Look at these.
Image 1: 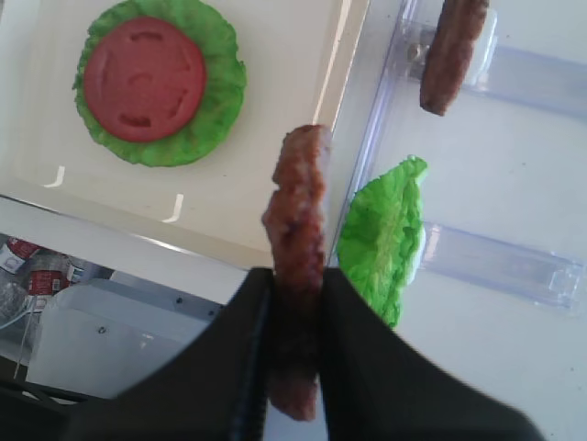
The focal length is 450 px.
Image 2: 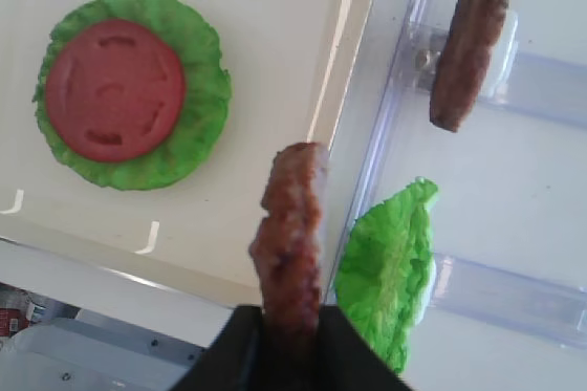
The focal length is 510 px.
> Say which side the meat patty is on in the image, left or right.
right
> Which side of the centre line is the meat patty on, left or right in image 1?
right
